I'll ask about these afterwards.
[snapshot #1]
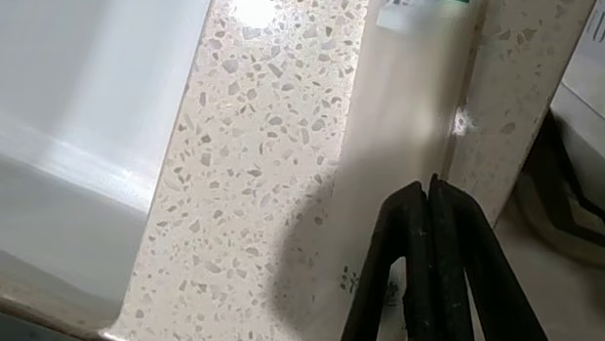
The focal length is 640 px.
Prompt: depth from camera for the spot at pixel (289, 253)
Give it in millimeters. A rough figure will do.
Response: ~248 mm

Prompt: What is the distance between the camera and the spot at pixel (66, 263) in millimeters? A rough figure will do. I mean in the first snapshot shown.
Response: ~320 mm

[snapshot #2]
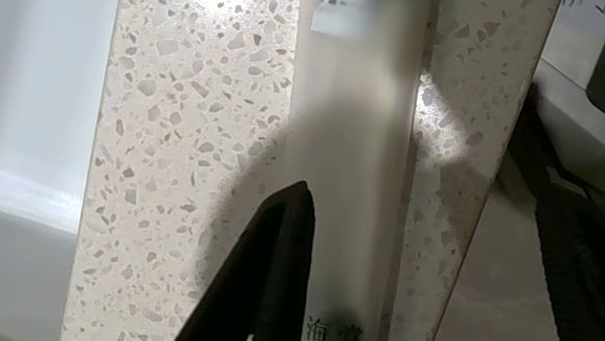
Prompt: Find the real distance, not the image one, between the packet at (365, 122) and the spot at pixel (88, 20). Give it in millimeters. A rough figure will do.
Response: ~223 mm

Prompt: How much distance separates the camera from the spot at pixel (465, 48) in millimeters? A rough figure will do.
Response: ~188 mm

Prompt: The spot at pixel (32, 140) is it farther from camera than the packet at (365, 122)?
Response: yes

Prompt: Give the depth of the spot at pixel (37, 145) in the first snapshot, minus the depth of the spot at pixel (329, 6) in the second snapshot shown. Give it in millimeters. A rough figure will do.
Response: 227 mm

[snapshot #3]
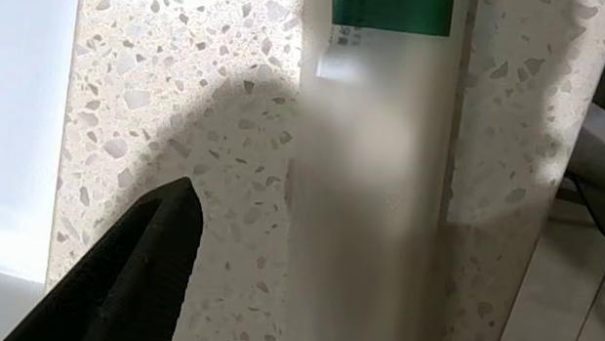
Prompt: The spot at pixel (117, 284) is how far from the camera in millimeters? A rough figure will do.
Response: ~97 mm

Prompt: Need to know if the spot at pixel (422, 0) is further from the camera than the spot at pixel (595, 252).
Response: no

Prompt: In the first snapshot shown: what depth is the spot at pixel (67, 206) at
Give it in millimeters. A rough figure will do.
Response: ~375 mm

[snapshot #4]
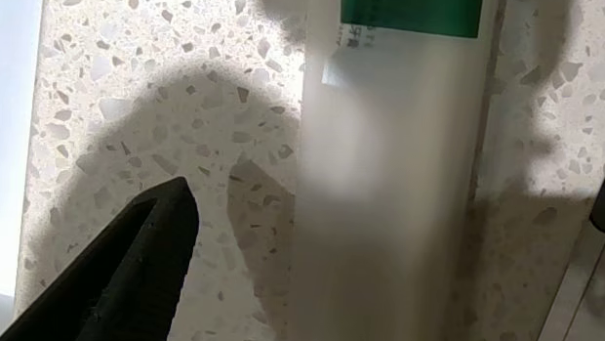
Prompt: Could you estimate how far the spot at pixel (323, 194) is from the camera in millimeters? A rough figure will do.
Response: ~138 mm

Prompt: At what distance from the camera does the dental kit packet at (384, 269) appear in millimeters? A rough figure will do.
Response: ~135 mm

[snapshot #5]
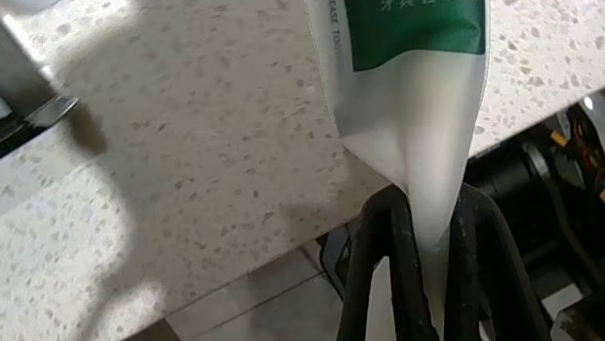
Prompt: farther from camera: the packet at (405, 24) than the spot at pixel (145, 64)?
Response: no

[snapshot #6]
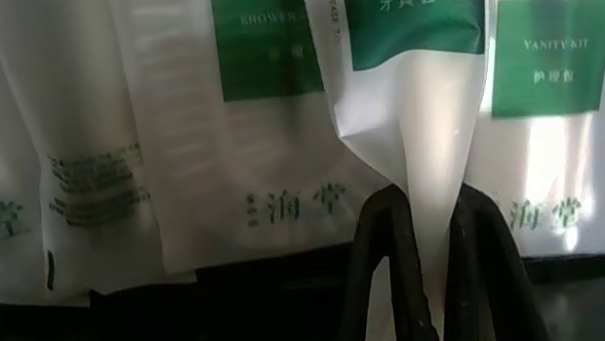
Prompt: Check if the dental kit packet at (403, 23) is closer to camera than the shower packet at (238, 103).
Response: yes

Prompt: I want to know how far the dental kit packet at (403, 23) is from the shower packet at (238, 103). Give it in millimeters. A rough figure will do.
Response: ~49 mm

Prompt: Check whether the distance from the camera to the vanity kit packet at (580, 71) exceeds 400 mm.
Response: no

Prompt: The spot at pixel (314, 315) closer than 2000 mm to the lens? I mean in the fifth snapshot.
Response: yes

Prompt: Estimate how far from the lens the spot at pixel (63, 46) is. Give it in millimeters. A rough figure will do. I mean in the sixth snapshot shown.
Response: ~139 mm

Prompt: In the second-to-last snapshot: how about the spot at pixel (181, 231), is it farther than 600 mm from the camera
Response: no

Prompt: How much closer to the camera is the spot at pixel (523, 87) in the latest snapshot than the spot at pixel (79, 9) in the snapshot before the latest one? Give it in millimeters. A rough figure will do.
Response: 100 mm

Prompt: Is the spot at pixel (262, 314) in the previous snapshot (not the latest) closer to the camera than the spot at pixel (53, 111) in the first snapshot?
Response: no

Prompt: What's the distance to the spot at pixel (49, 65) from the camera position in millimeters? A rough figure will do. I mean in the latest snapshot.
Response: ~140 mm

